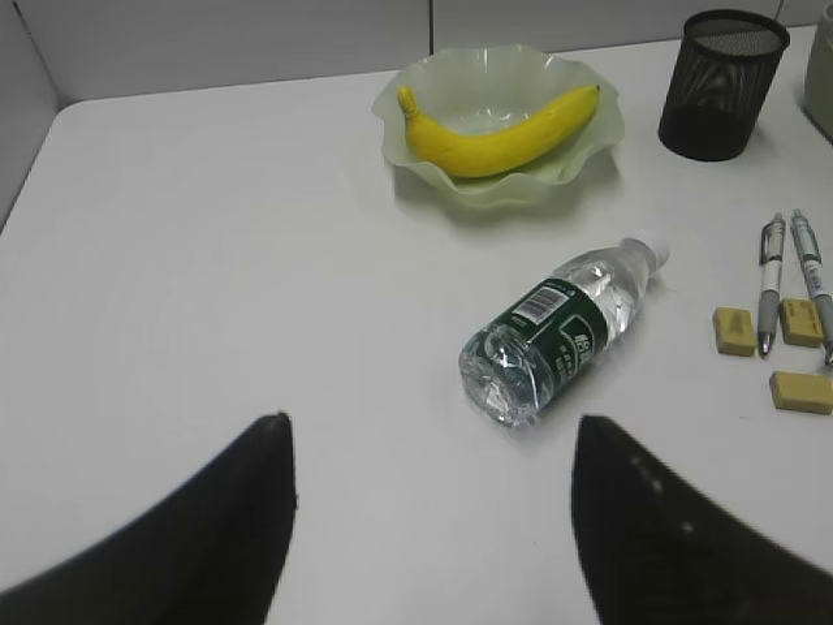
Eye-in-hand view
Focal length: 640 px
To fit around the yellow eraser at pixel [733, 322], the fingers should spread 24mm.
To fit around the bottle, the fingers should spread 56mm.
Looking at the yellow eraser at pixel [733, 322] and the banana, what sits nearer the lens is the yellow eraser.
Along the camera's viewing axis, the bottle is 366mm out.
